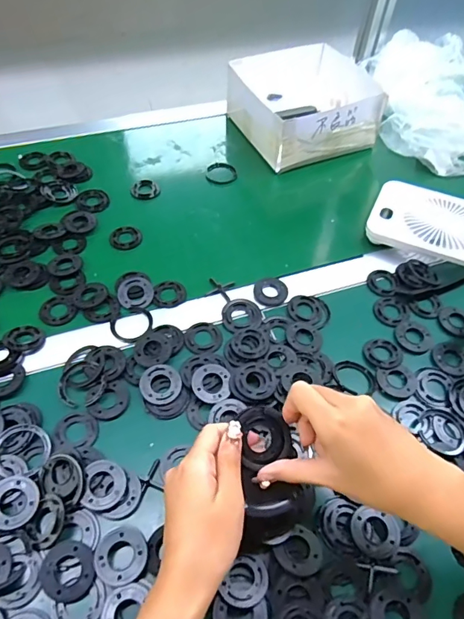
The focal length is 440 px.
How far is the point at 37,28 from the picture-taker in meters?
1.546

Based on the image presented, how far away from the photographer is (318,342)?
0.520m

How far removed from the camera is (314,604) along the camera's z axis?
36.2 centimetres

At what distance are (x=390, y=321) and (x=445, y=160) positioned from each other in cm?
35.2

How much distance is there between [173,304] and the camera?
55.1cm

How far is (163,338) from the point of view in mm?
508

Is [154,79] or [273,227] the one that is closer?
[273,227]

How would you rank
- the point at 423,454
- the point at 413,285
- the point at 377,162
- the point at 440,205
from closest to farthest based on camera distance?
the point at 423,454 < the point at 413,285 < the point at 440,205 < the point at 377,162

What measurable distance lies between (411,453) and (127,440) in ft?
0.898

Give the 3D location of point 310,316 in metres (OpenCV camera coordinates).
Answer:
(0.097, 0.009, 0.546)

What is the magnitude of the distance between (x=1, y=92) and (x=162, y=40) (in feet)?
2.040

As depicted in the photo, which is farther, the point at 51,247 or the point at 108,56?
the point at 108,56

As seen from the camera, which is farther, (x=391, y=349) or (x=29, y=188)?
(x=29, y=188)

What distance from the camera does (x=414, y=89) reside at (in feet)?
2.503

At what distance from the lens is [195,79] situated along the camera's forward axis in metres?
1.659

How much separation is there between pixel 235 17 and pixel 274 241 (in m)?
1.282

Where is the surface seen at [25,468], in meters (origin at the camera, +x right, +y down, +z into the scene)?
(-0.198, 0.152, 0.418)

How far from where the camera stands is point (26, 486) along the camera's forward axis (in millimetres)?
403

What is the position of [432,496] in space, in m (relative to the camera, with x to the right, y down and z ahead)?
(0.144, 0.134, 0.314)

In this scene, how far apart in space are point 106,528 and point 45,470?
8.0cm

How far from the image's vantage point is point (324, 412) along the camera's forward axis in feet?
1.038

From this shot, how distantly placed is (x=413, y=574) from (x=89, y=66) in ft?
6.000

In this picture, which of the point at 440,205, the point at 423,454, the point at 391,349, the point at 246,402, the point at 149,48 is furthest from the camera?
the point at 149,48
